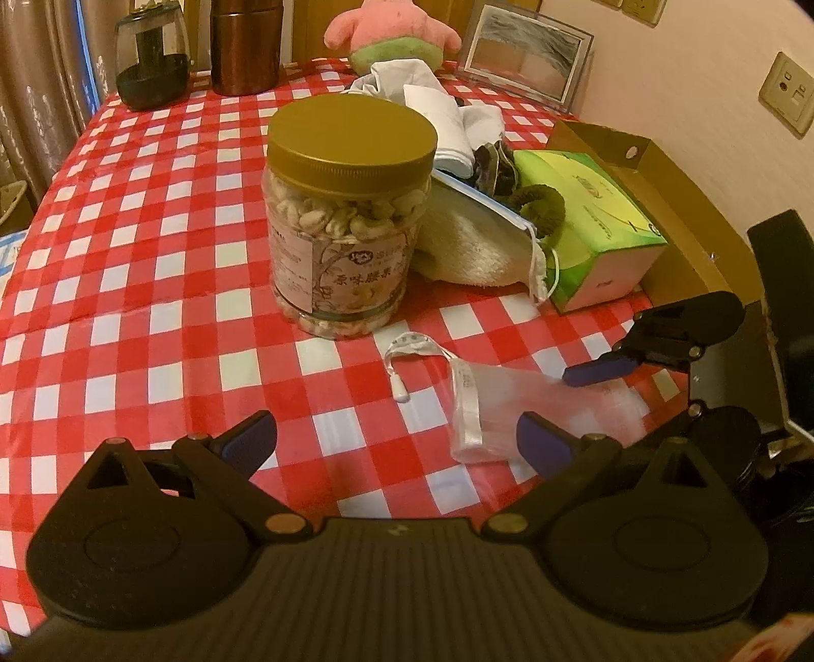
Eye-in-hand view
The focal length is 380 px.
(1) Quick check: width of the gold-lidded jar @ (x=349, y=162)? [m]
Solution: 0.088m
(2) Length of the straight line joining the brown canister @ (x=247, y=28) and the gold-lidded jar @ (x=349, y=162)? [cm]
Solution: 44.9cm
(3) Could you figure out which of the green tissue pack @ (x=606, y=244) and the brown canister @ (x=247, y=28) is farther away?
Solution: The brown canister
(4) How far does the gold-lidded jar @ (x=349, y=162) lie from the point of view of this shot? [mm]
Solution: 162mm
